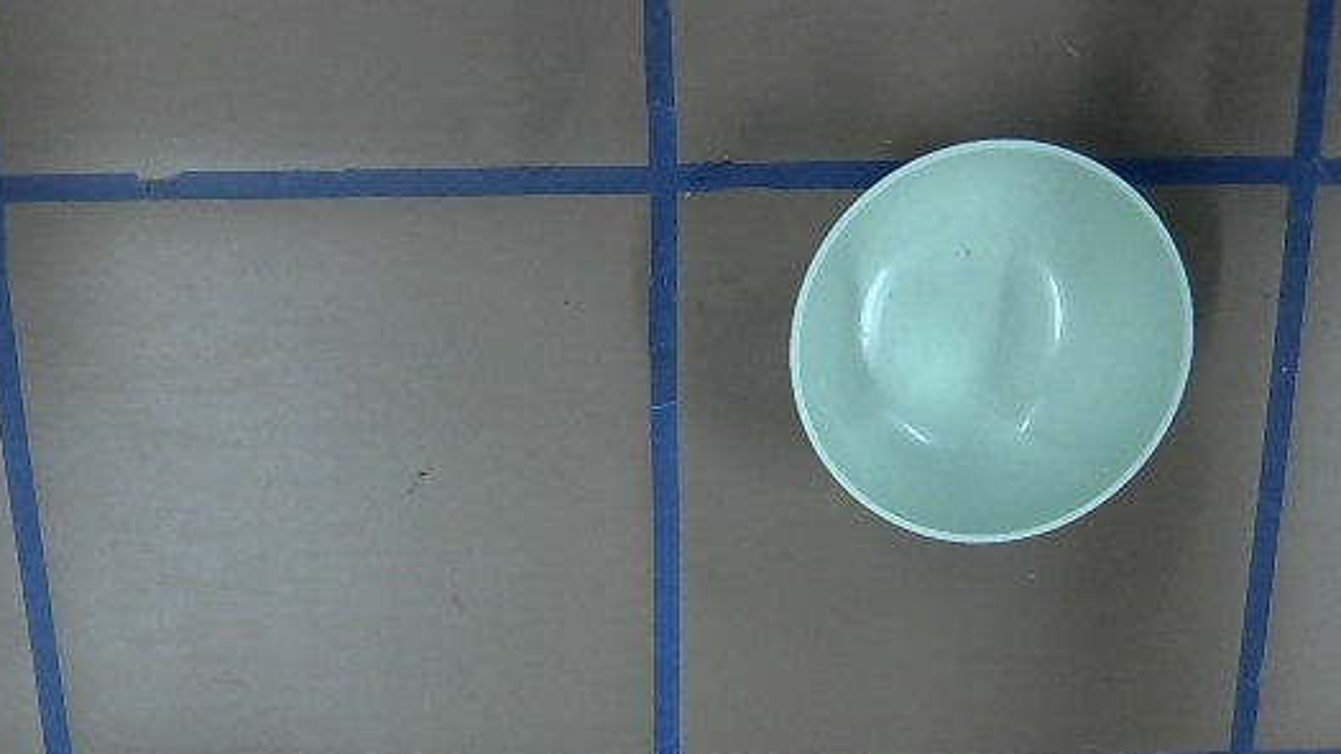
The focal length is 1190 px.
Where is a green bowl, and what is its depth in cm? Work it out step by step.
Location: (992, 323)
Edge pixels: (991, 141), (991, 540)
Size in pixels = 540 - 141 = 399 px
Real size: about 13.3 cm
Distance = focal length * real size / size in pixels = 1190 * 13.3 / 399 = 39.7 cm
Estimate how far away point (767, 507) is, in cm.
45.8
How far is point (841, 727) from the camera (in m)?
0.480
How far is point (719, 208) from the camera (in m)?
0.433
